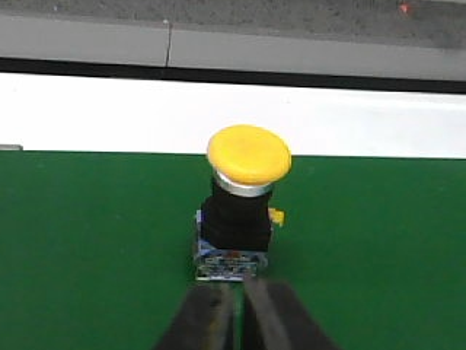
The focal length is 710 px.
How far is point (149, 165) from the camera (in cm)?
41.2
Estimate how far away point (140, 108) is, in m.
0.571
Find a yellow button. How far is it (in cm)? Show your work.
Pixel: (248, 153)
Edges: (207, 155), (290, 155)
Apparent span = 290 − 207 = 83 px
Real span ≈ 3.7 cm
Distance from the camera = focal length × real span ÷ apparent span = 710 × 3.7 ÷ 83 = 31.7 cm
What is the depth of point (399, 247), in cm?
39.1
